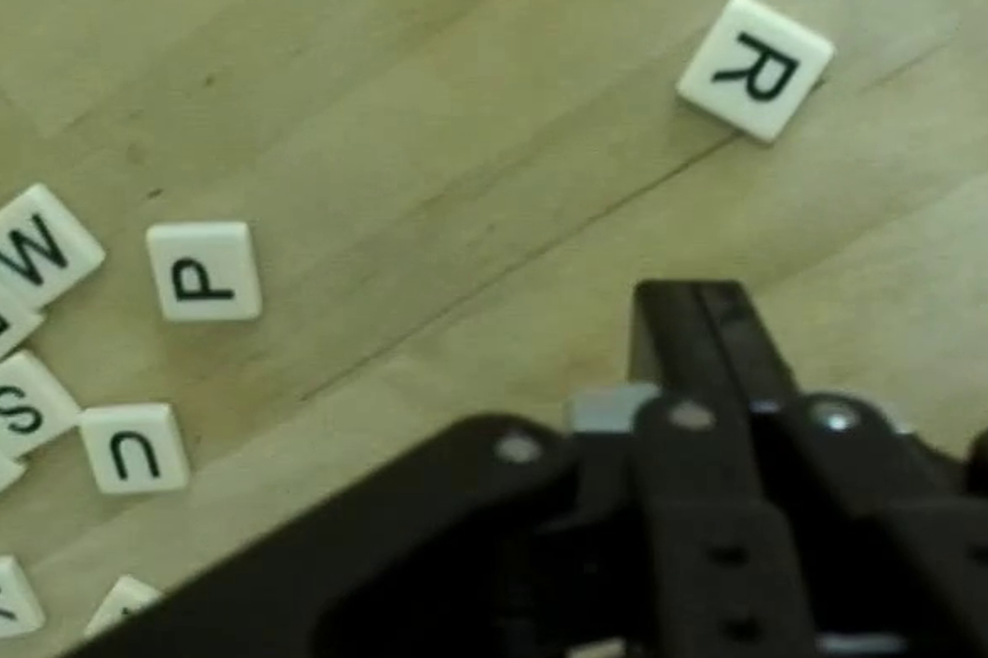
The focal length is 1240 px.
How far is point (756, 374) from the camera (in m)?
0.140
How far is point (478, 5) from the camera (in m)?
0.203
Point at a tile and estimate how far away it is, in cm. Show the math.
Location: (761, 58)
Endpoints: (726, 119), (785, 17)
Size in pixels = sqrt((785 - 726)**2 + (119 - 17)**2) = 118 px
True size ~ 1.9 cm
Distance from the camera = focal length * true size / size in pixels = 1240 * 1.9 / 118 = 20.0 cm
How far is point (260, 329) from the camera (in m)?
0.235
